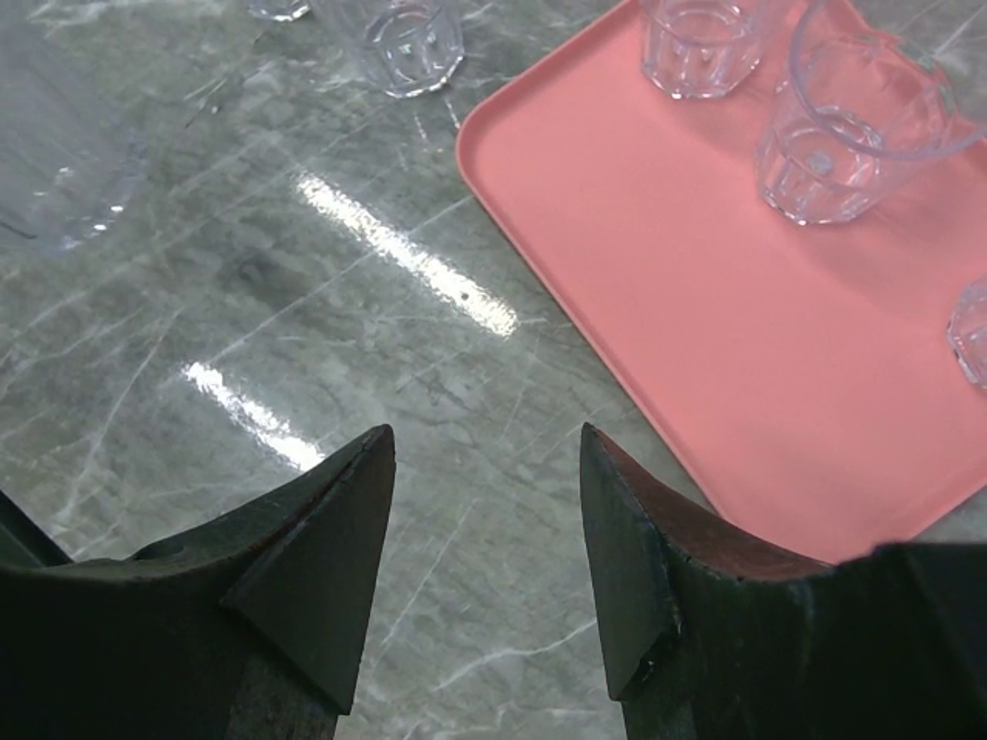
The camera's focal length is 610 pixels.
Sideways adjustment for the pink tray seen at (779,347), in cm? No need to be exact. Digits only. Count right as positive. +14
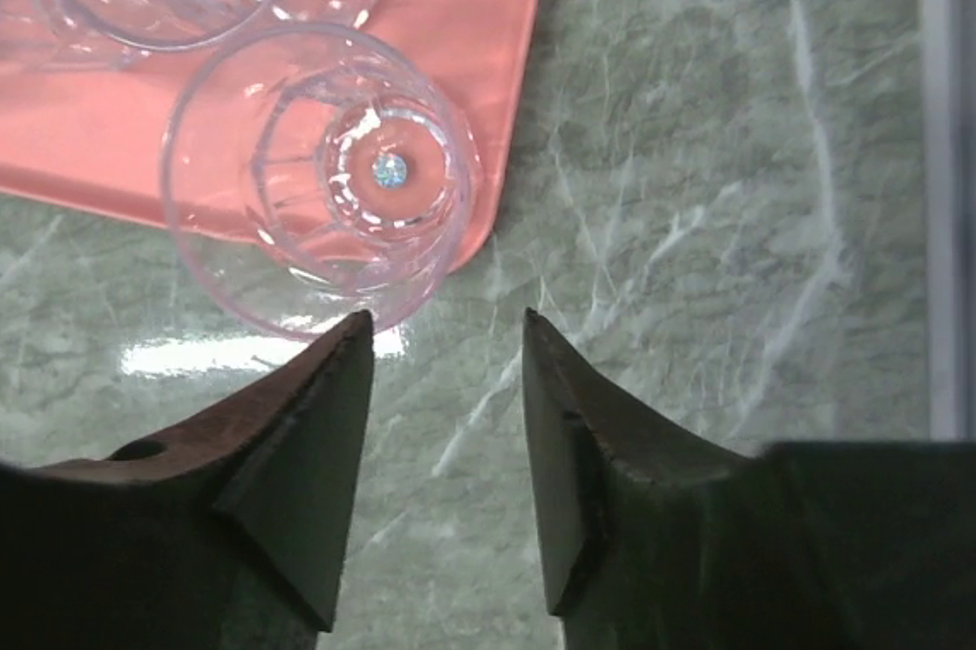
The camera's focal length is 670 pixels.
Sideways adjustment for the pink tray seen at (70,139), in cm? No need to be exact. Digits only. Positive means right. -16
